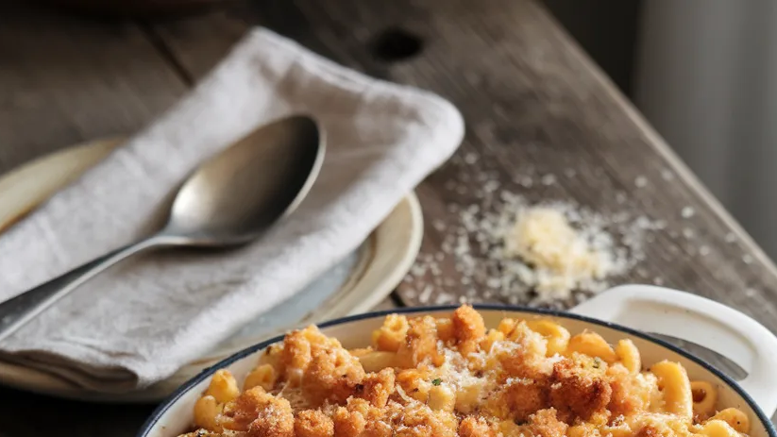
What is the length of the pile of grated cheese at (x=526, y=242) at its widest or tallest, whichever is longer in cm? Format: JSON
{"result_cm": 10.5}
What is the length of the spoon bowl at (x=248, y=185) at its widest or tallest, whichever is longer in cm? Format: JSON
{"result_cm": 7.7}
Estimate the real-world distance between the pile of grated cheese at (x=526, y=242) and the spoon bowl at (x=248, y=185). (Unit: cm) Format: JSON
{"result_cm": 12.2}
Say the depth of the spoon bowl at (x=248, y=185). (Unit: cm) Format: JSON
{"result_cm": 95.2}
